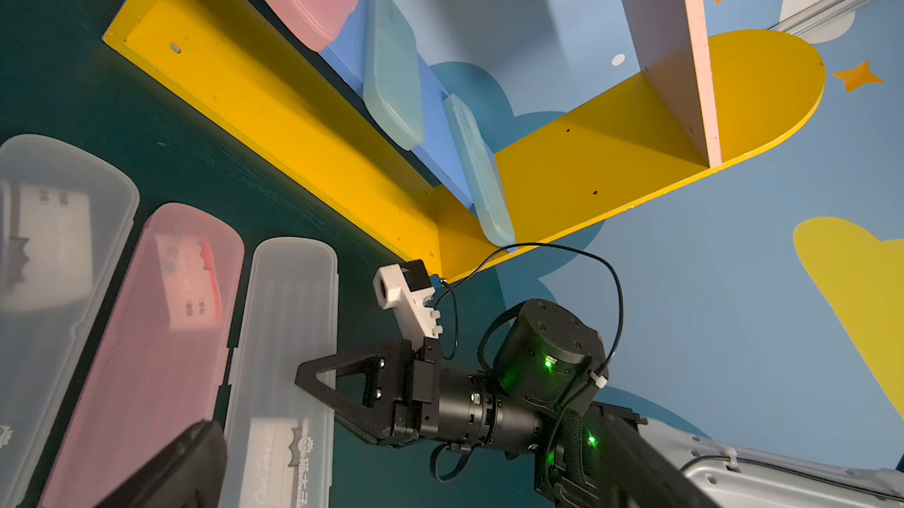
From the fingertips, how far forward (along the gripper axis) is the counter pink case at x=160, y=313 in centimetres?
13.9 centimeters
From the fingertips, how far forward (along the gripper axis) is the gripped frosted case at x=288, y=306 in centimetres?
21.0 centimeters
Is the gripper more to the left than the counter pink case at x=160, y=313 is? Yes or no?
no
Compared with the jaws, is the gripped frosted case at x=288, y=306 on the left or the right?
left
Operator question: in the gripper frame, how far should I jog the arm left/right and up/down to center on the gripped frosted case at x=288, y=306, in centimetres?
left by 11.2 centimeters and down by 14.0 centimeters
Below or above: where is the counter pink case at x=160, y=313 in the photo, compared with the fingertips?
above
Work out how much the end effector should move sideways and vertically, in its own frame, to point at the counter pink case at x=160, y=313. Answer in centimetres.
left by 17.2 centimeters and down by 8.6 centimeters
